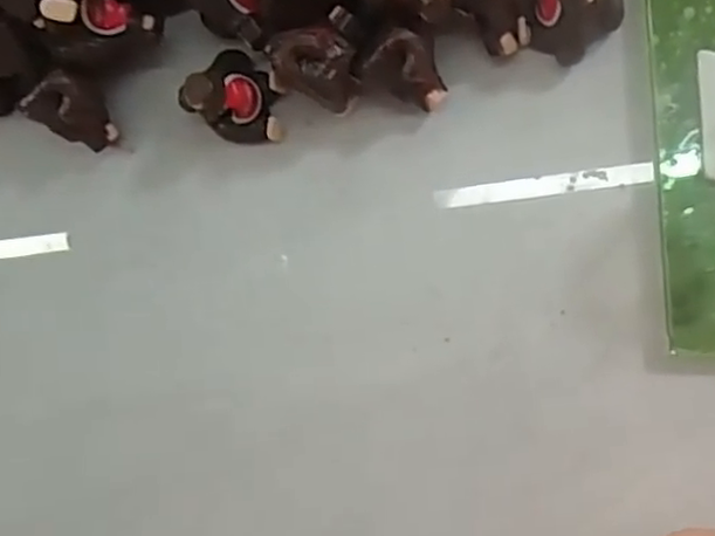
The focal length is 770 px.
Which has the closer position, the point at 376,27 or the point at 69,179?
the point at 376,27

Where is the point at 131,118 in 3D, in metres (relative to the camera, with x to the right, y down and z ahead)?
(-0.057, -0.039, 0.211)

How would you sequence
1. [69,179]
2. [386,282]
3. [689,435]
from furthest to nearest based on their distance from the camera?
[69,179], [386,282], [689,435]

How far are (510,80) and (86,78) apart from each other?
0.104 metres

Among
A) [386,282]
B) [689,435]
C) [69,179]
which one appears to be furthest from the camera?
[69,179]

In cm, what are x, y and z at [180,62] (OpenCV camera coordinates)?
(-4.4, -5.3, 20.8)

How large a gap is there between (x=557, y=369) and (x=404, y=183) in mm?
60

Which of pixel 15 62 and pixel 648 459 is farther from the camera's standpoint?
pixel 15 62

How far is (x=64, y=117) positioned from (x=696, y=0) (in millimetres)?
154

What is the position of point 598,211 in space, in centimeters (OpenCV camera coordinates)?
(5.9, -1.4, 18.0)

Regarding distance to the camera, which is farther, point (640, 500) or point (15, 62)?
point (15, 62)

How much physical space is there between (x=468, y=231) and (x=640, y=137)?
48 millimetres

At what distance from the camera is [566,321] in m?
0.181

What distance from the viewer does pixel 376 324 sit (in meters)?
0.193

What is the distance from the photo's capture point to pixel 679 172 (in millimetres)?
171

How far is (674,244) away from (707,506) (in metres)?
0.062

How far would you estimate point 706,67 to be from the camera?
0.167 meters

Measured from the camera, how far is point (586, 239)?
18.1cm

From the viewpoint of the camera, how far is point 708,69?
0.167 metres

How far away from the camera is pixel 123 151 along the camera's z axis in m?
0.213

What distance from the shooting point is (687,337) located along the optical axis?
17.0 centimetres

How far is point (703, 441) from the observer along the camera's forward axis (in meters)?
0.171

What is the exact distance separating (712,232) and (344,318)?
9.2 centimetres
